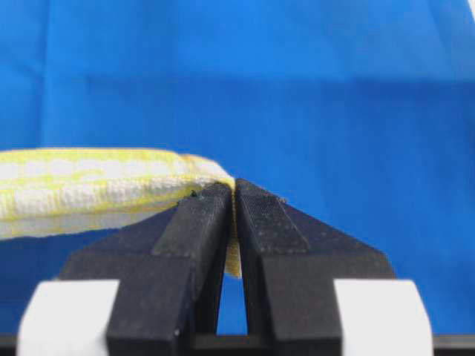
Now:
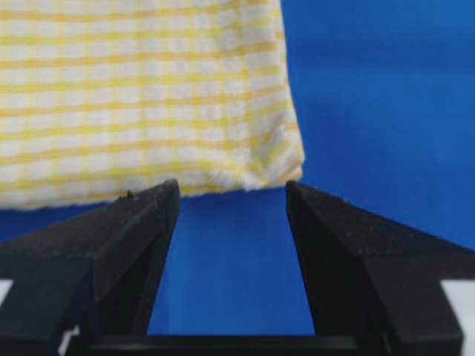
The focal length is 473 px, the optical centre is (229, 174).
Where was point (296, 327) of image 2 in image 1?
out of view
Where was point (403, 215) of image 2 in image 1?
out of view
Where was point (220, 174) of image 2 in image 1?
out of view
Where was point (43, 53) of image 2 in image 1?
out of view
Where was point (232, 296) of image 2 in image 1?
out of view
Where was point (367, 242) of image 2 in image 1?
on the gripper
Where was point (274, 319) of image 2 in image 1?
out of view
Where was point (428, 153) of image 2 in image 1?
out of view
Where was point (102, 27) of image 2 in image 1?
out of view
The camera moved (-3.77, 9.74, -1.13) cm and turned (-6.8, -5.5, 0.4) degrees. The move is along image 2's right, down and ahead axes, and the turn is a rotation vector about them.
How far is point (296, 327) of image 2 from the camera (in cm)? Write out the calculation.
In image 1: out of view, so can't triangulate
Depth by eye ~ 23.5 cm
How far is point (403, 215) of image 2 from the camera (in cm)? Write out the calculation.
In image 1: out of view, so can't triangulate
Depth by eye ~ 25.5 cm
